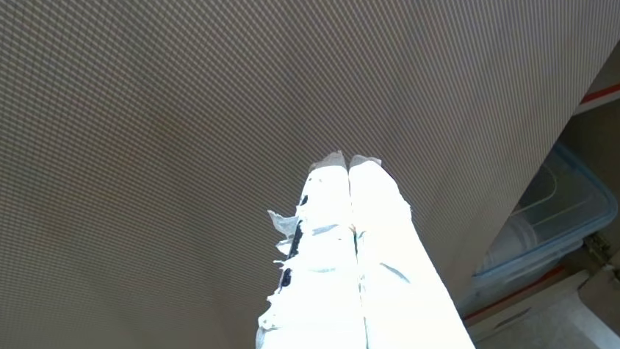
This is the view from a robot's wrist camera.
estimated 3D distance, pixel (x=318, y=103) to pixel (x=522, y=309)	0.80 m.
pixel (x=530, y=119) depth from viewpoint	0.25 m.
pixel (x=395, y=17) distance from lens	0.16 m.
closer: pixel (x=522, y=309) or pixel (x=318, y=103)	Pixel (x=318, y=103).
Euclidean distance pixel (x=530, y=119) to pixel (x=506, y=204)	0.10 m.
